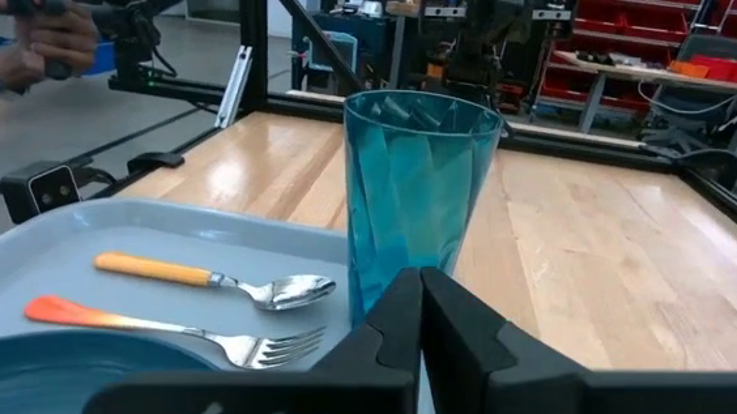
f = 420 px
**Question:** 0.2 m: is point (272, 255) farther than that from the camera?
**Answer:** yes

